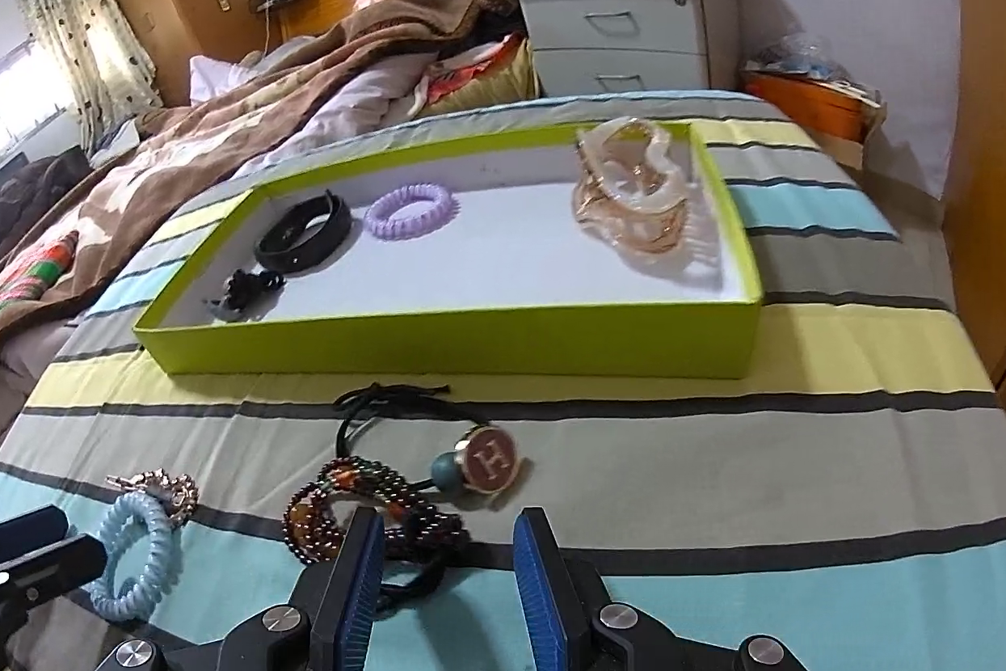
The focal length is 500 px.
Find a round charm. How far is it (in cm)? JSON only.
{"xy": [486, 453], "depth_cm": 14.3}
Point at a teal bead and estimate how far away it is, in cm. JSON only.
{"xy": [446, 474], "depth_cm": 14.4}
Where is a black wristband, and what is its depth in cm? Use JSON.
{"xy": [329, 204], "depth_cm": 29.0}
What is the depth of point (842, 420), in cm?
12.2
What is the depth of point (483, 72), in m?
0.874
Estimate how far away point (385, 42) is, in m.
0.772
